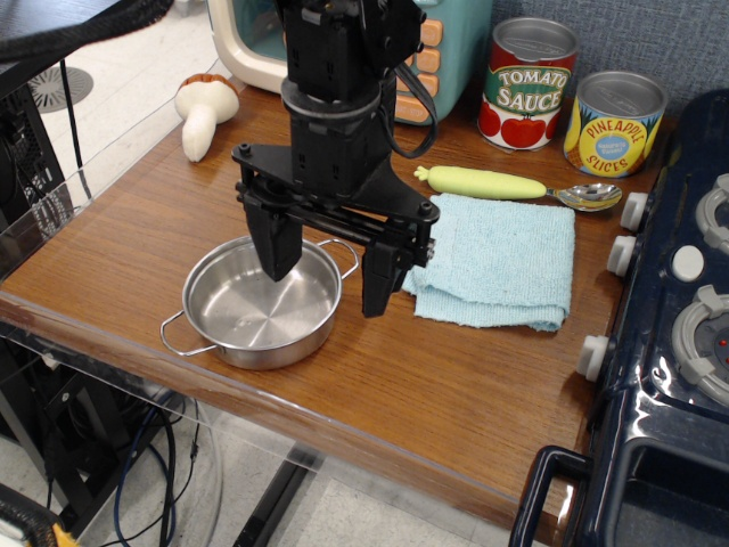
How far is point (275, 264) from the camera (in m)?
0.347
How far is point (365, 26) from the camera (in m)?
0.239
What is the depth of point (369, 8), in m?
0.233
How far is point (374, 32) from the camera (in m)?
0.242
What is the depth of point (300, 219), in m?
0.326
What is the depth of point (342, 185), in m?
0.291
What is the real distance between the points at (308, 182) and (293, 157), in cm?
1.3
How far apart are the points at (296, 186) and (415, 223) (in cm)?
5.5
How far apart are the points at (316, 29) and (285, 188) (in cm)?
9.7
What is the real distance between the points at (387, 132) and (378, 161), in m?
0.013
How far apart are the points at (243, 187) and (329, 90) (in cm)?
8.7
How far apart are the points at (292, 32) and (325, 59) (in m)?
0.016
